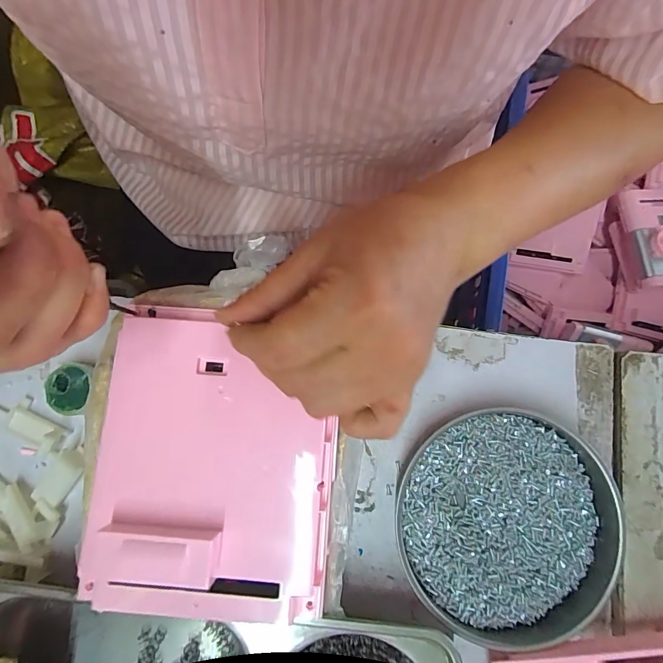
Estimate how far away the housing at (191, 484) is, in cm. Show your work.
Edges: (206, 309), (206, 620)
True size: about 16.6 cm
Apparent size = 620 - 309 = 311 px
Focal length: about 400 px
Depth = focal length * true size / apparent size = 400 * 16.6 / 311 = 21.4 cm
